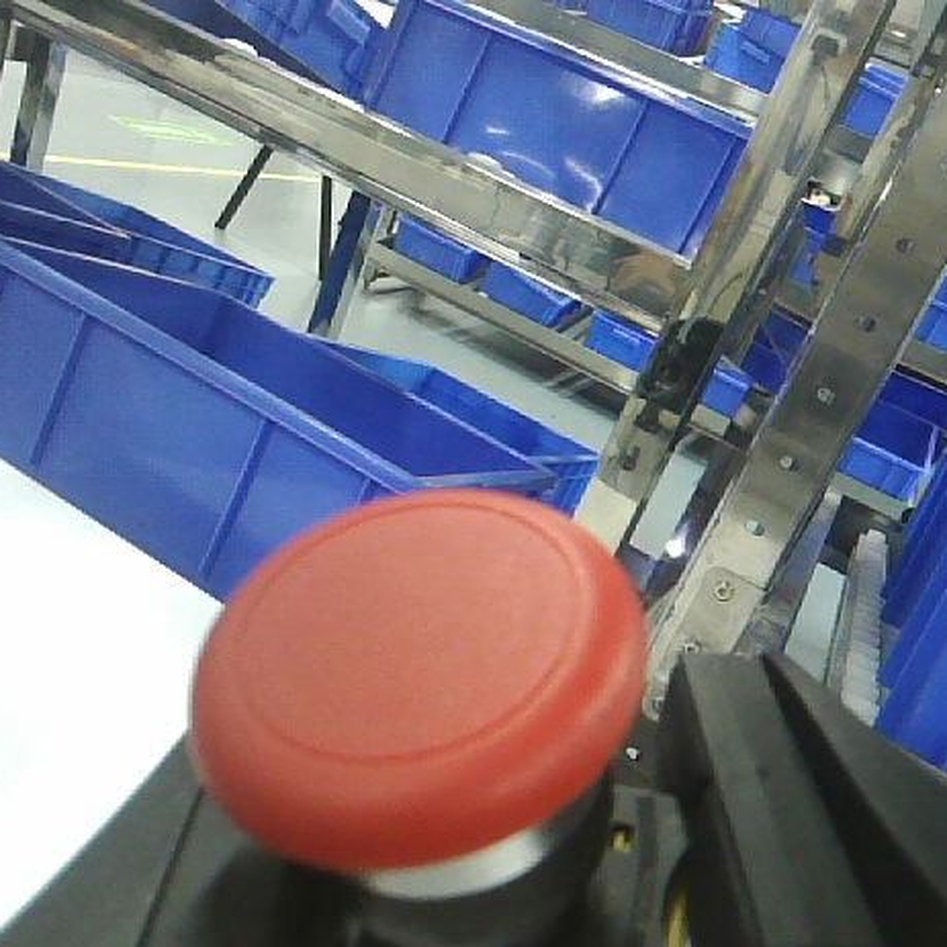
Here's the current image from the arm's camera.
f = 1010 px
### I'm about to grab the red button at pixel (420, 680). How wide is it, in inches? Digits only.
1.5

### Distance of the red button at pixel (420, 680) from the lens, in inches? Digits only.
3.0

